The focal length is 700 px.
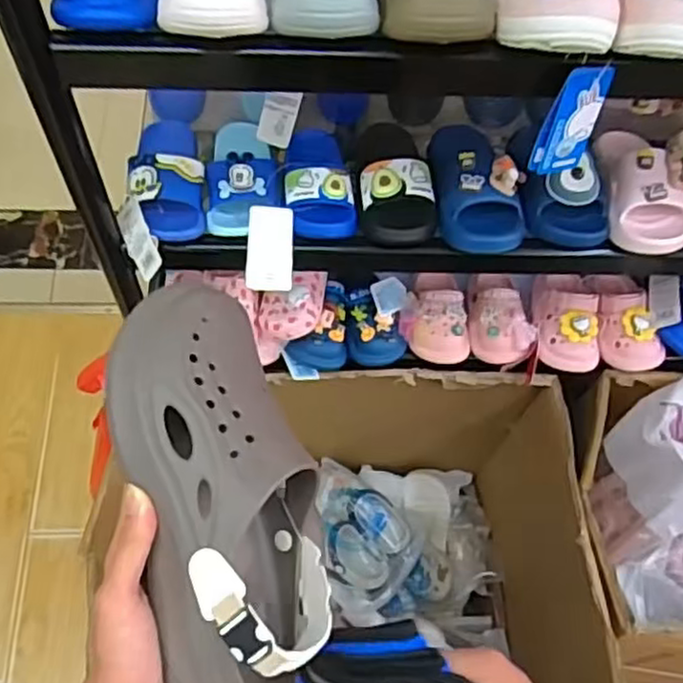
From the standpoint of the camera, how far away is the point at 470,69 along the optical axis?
88.9cm

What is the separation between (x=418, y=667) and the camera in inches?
15.75

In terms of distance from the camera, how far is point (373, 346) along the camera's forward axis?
98.8cm

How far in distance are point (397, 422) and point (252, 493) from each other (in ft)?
3.231

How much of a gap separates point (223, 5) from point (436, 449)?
983 millimetres

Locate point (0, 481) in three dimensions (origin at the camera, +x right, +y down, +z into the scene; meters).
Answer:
(-0.801, 0.330, 1.608)

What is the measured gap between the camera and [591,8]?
1.738 ft

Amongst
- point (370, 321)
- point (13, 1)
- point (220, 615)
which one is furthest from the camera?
point (370, 321)

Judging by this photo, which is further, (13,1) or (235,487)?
(13,1)

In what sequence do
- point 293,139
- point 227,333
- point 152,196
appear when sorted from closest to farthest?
point 227,333, point 152,196, point 293,139

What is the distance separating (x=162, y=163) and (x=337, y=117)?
23.7 centimetres

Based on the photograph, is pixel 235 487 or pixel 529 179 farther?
pixel 529 179

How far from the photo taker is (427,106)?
94.4cm

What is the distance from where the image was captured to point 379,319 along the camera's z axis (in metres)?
0.977

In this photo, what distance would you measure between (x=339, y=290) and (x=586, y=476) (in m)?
0.425

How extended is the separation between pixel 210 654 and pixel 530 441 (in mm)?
803

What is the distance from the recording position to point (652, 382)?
1028mm

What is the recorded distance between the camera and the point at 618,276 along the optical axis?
1.067 metres

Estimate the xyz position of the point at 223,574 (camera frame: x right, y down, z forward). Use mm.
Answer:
(-66, 130, 381)

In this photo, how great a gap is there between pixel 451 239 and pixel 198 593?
526 millimetres

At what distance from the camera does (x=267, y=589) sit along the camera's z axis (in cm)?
45.6

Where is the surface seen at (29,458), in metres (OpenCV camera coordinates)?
(-0.746, 0.279, 1.642)

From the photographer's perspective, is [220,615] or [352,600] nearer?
[220,615]
